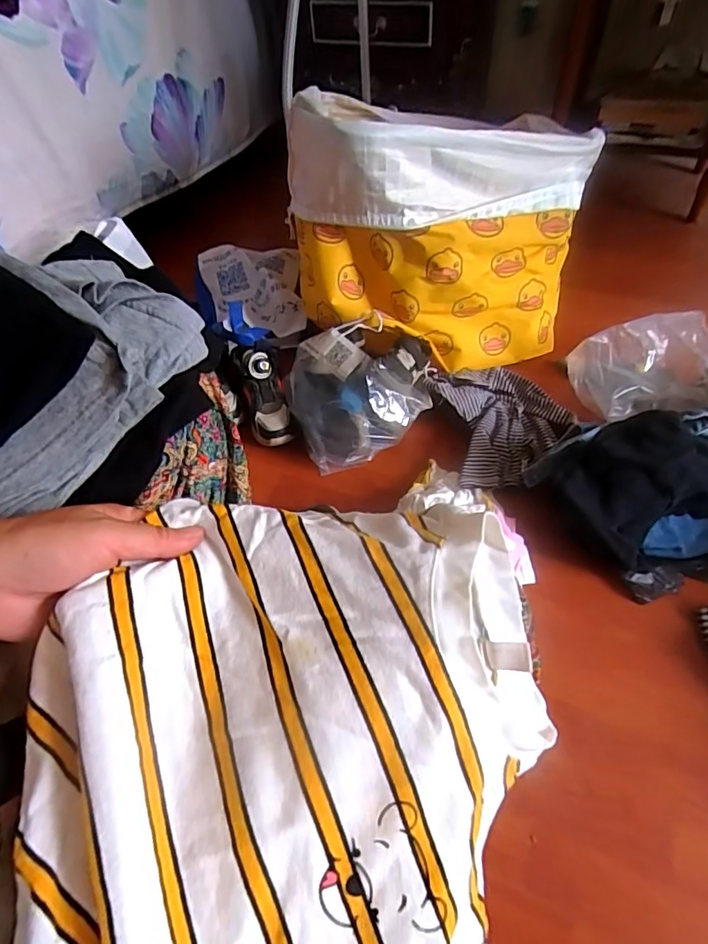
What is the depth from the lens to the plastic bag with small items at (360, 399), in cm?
89.7
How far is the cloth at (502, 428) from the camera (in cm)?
89.6
